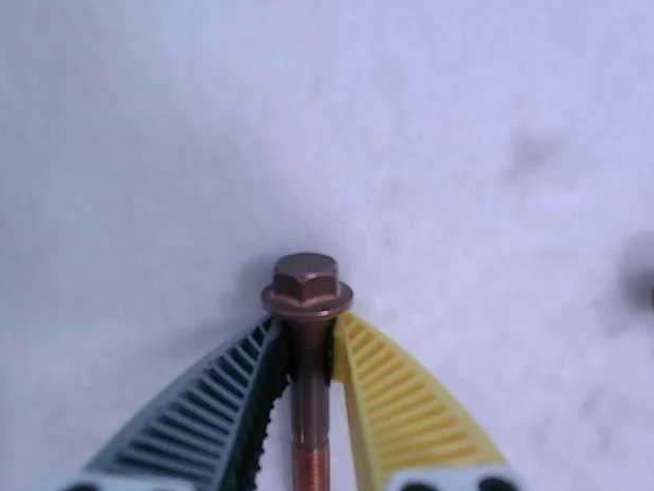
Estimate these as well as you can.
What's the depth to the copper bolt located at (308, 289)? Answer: 4.3 in.
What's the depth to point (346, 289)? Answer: 4.7 in.
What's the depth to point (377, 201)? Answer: 4.6 in.
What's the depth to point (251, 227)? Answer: 4.6 in.
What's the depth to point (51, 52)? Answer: 4.2 in.
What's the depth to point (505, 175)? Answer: 4.6 in.
